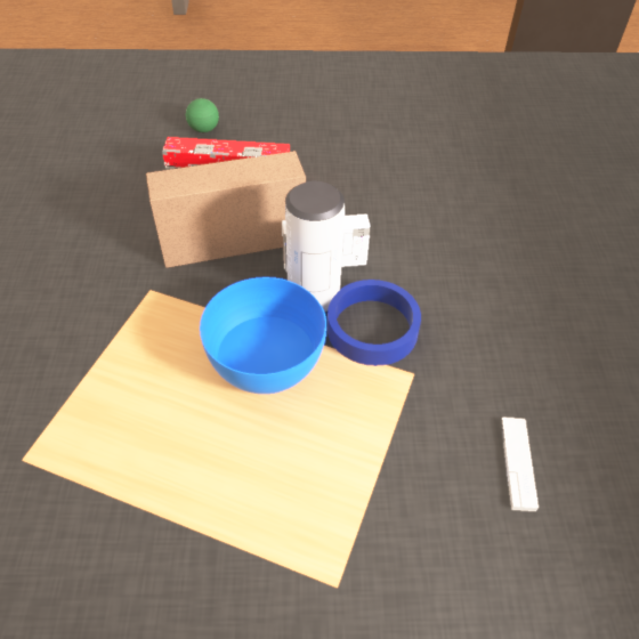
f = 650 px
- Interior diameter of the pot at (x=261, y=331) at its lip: 112 mm
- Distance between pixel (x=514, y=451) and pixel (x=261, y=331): 260 mm
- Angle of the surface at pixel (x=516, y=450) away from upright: 90°
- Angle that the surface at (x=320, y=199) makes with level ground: 0°
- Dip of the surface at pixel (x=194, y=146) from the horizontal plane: 1°
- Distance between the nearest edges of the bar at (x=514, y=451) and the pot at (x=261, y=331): 172 mm
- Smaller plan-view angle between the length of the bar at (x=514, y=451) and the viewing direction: 3°
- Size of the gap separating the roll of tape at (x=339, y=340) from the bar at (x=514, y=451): 108 mm
